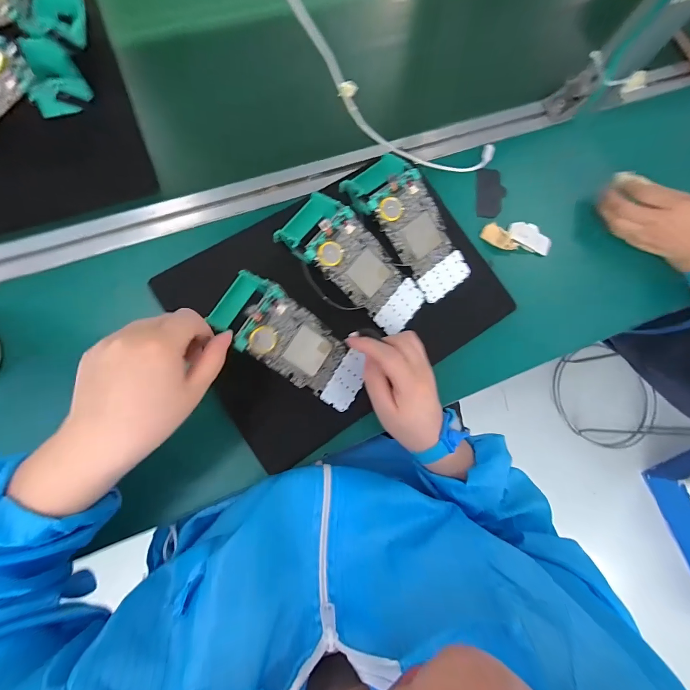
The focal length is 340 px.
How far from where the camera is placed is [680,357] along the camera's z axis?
65.4 centimetres

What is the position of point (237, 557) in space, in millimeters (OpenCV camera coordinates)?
(-77, 152, 243)

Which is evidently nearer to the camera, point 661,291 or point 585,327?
point 661,291

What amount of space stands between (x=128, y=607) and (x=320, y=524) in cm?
14.0

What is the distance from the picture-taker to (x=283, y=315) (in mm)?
338

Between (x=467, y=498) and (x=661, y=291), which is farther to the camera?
(x=661, y=291)

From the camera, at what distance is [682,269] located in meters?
0.419

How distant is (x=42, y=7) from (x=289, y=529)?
0.631 meters

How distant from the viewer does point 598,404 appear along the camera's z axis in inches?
47.26

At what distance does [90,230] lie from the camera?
1.244ft

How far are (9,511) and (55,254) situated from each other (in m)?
0.272

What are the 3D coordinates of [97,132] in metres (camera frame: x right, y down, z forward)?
(-0.307, -0.263, 0.415)

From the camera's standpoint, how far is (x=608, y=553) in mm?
1465

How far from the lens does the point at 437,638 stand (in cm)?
20.6

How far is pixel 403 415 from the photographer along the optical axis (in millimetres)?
317

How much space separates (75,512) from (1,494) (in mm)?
45

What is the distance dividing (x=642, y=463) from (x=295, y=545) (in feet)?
4.217

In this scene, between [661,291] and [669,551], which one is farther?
[669,551]

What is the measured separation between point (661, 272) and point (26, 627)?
28.49 inches

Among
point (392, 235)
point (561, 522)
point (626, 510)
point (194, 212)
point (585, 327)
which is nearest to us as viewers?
point (392, 235)

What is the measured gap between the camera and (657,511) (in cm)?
111.6

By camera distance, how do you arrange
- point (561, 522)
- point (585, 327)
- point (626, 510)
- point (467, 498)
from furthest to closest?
point (561, 522), point (626, 510), point (585, 327), point (467, 498)

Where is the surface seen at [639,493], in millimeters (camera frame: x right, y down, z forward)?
(972, 490, 1117)
